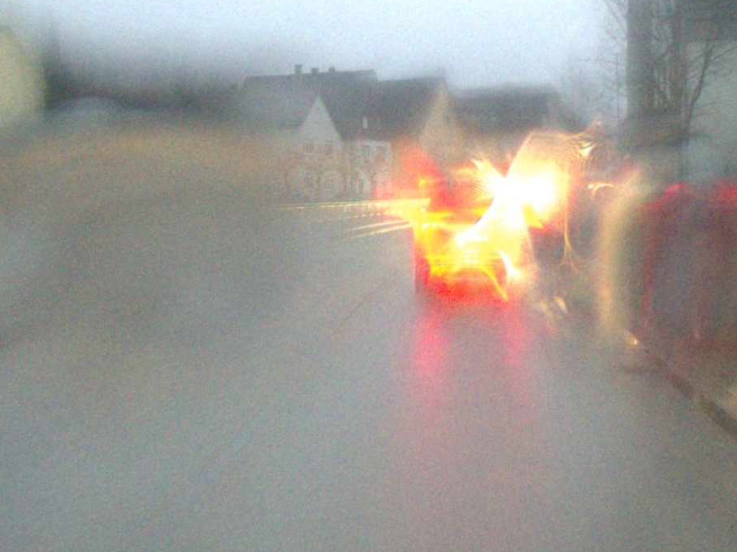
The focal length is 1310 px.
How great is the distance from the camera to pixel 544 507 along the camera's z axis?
6.72m

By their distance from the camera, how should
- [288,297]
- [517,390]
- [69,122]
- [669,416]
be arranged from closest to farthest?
[669,416] < [517,390] < [288,297] < [69,122]

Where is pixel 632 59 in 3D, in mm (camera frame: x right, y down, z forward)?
(3743, -2927, 18298)

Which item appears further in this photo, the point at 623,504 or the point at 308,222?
the point at 308,222

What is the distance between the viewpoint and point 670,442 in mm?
8445

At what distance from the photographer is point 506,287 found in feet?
65.2

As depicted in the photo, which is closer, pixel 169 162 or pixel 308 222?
pixel 308 222

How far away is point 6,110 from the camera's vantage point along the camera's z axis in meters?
63.8

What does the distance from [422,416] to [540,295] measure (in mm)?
10588

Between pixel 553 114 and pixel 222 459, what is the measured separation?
36630mm

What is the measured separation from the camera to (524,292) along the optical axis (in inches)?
784

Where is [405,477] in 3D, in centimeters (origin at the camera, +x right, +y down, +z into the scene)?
(20, 106, 730)

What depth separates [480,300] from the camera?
65.4 feet

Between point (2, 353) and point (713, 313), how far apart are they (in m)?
6.80

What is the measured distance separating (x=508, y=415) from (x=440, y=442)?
1.11 metres

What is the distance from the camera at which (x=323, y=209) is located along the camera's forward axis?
45177 millimetres

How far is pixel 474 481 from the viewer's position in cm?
724

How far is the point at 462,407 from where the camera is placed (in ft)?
32.0

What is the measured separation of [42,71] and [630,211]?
50725mm

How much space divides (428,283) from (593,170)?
82.0ft

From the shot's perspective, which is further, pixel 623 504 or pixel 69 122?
pixel 69 122

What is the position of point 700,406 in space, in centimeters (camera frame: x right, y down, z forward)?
(248, 93, 973)

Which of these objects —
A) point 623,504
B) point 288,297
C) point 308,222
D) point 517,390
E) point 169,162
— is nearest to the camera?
point 623,504
